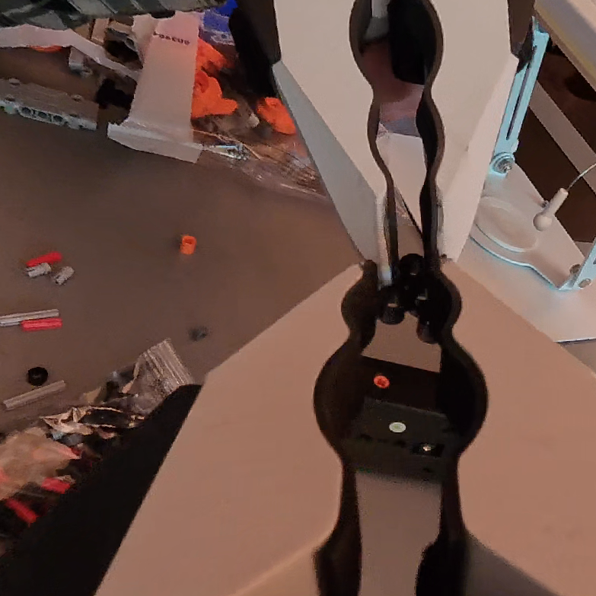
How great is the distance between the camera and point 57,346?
11.78 inches

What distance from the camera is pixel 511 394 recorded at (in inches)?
3.45

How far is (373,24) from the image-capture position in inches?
7.86

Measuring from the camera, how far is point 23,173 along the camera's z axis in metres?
0.363

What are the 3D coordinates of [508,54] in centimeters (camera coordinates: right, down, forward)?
(5.6, -6.3, 15.4)

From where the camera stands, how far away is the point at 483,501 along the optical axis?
0.235ft

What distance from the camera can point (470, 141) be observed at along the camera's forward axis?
0.151 metres

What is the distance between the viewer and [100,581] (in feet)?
0.228

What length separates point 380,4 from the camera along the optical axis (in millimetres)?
193

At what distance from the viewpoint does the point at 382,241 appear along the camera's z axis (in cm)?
15.2
